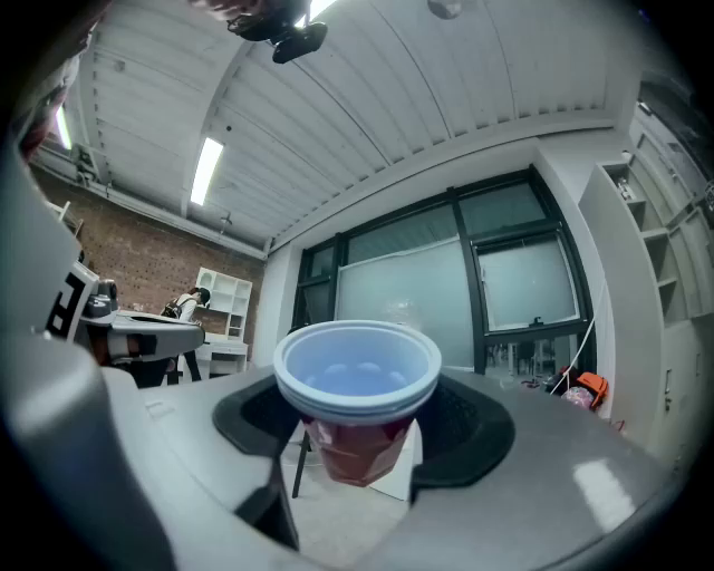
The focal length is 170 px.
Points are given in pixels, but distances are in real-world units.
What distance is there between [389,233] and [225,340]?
122.01 inches

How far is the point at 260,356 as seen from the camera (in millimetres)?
2616

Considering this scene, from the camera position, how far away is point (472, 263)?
4.042 ft

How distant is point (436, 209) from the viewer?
1744 millimetres

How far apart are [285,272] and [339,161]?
6.311 ft

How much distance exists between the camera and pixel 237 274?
290.1 centimetres

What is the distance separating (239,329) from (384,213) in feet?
10.361

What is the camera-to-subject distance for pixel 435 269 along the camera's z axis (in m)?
1.519

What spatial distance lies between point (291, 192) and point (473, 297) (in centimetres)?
241.3

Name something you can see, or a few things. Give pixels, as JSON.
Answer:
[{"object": "cup", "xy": [357, 378]}]

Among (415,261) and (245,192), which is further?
(245,192)

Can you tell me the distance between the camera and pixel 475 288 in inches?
46.46

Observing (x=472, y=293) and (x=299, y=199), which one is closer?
(x=472, y=293)

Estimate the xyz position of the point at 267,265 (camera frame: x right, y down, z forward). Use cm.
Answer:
(-196.2, -33.2, 335.2)

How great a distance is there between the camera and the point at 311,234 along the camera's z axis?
2.585 metres

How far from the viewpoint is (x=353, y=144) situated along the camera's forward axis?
1403mm

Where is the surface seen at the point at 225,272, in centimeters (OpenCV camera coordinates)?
(-254.8, -16.7, 274.2)
